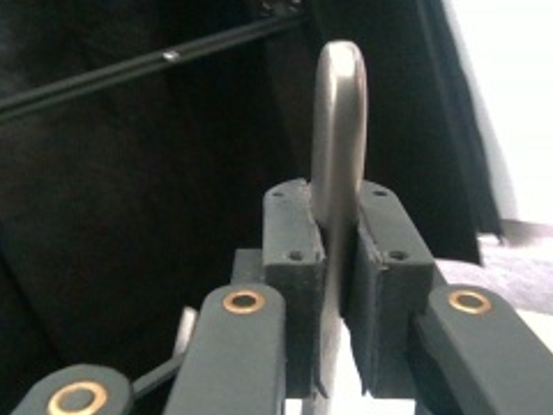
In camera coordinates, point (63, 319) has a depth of 121.5 centimeters.
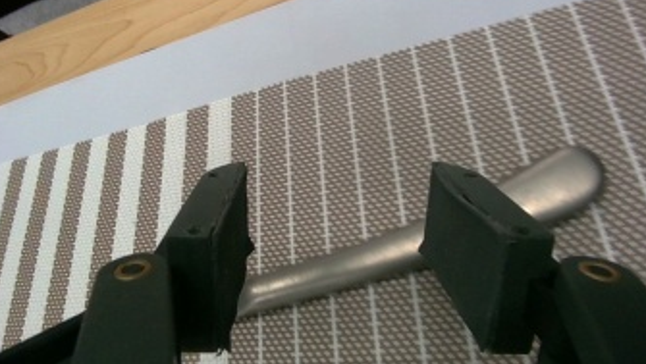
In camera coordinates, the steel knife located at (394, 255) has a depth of 12.9 centimeters.
